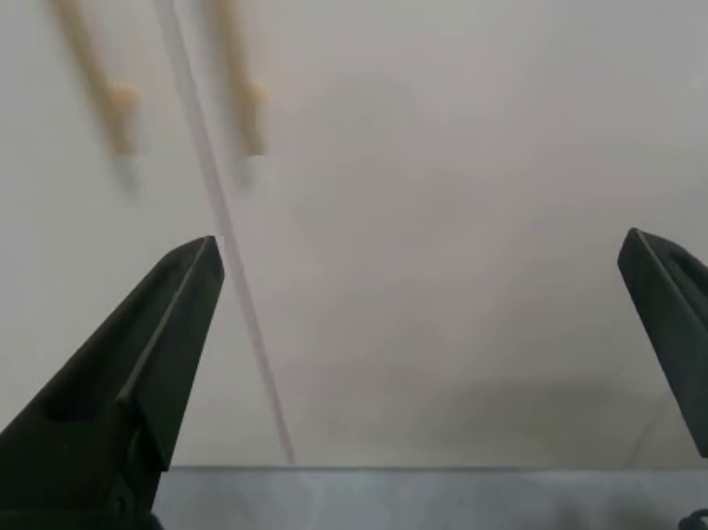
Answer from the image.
For pixel (x=425, y=64) and pixel (x=62, y=163), whose distance to the camera is larger?
Answer:
pixel (x=62, y=163)
If I'm looking through this camera, how far away is pixel (x=392, y=239) (centimeters)?
Answer:
approximately 40cm
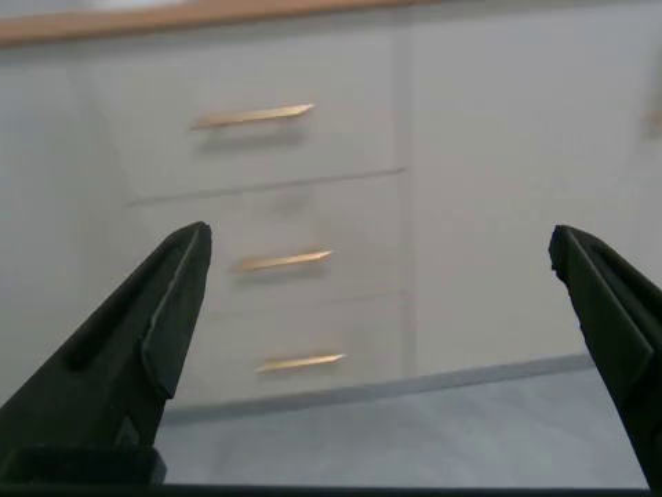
For pixel (x=246, y=362) and pixel (x=206, y=164), whose distance to the camera is larger?
Answer:
pixel (x=246, y=362)
If I'm looking through this camera, how far away is pixel (x=316, y=162) (centimeters)?
Answer:
approximately 65cm
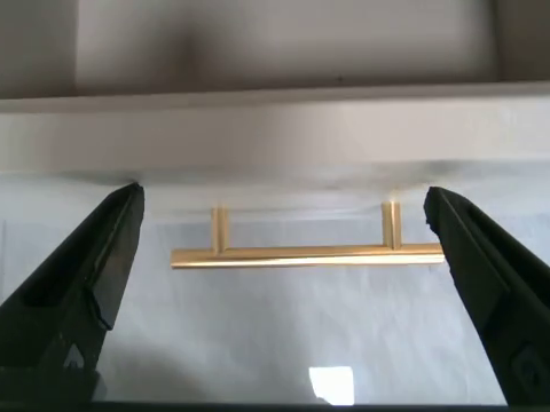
If I'm looking through this camera, how far away is pixel (x=116, y=377) (centimeters)?
Answer:
approximately 28cm
